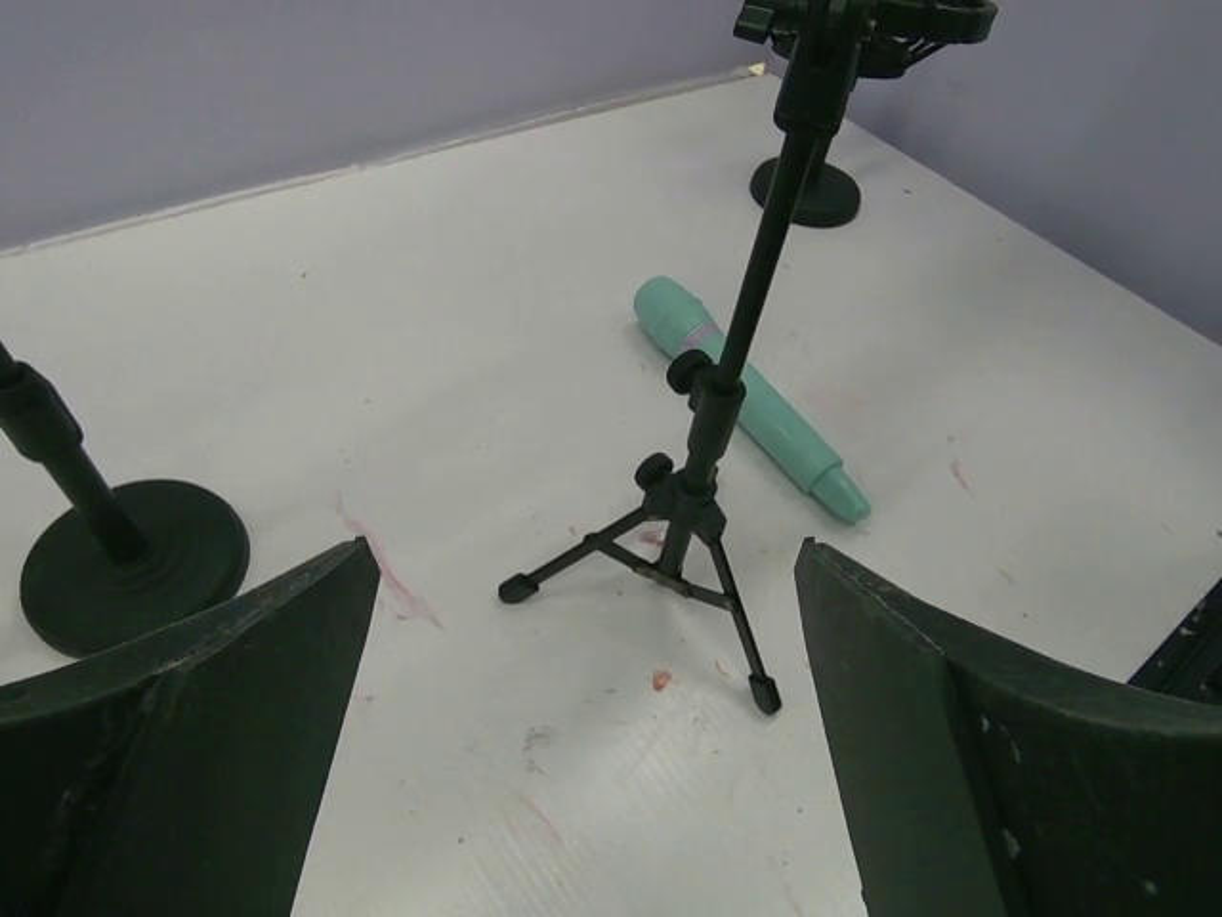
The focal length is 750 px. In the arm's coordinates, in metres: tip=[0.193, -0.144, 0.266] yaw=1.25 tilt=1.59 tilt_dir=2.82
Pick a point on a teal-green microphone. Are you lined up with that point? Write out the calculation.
Teal-green microphone: pixel (673, 316)
Spot straight below the gripper: (543, 874)
Offset right in the picture ≈ 0.070 m
Offset up in the picture ≈ 0.357 m
Picture right, in the arm's axes = (cos(yaw), sin(yaw)) = (cos(1.25), sin(1.25)) = (0.315, 0.949)
Picture up, in the arm's axes = (-sin(yaw), cos(yaw)) = (-0.949, 0.315)
Move = offset right × picture right + offset up × picture up = 0.070 × (0.315, 0.949) + 0.357 × (-0.949, 0.315) = (-0.317, 0.179) m
Goal = tip + move = (0.193, -0.144) + (-0.317, 0.179) = (-0.124, 0.035) m
Distance to move = √((-0.317)² + 0.179²) = 0.364 m
Lined up (within 0.02 m)? 0.364 ≥ 0.02, so no
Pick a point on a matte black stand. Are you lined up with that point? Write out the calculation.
Matte black stand: pixel (142, 554)
Spot straight below the gripper: (543, 874)
Offset right in the picture ≈ -0.226 m
Offset up in the picture ≈ 0.143 m
Picture right, in the arm's axes = (cos(yaw), sin(yaw)) = (cos(1.25), sin(1.25)) = (0.315, 0.949)
Picture up, in the arm's axes = (-sin(yaw), cos(yaw)) = (-0.949, 0.315)
Move = offset right × picture right + offset up × picture up = -0.226 × (0.315, 0.949) + 0.143 × (-0.949, 0.315) = (-0.207, -0.169) m
Goal = tip + move = (0.193, -0.144) + (-0.207, -0.169) = (-0.014, -0.313) m
Distance to move = √((-0.207)² + (-0.169)²) = 0.267 m
Lined up (within 0.02 m)? 0.267 ≥ 0.02, so no
